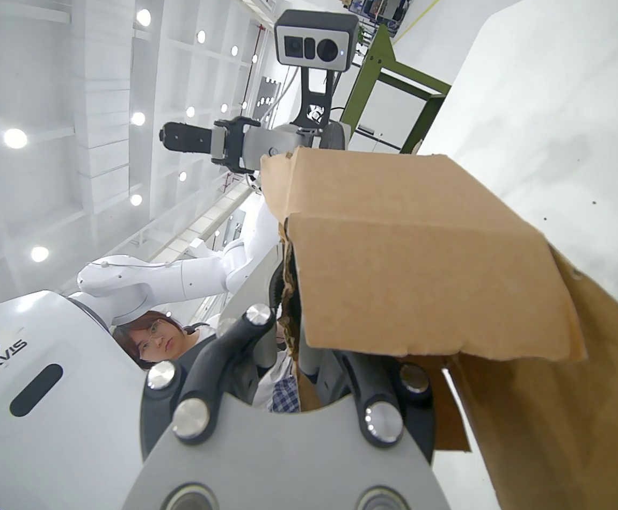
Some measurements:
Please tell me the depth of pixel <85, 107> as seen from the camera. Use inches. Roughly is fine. 116 in
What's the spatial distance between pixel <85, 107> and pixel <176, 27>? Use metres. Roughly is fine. 1.99 m
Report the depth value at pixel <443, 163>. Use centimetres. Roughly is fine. 12 cm
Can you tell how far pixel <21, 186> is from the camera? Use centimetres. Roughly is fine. 272 cm
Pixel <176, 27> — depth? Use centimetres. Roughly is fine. 357 cm
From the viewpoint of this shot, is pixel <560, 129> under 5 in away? no
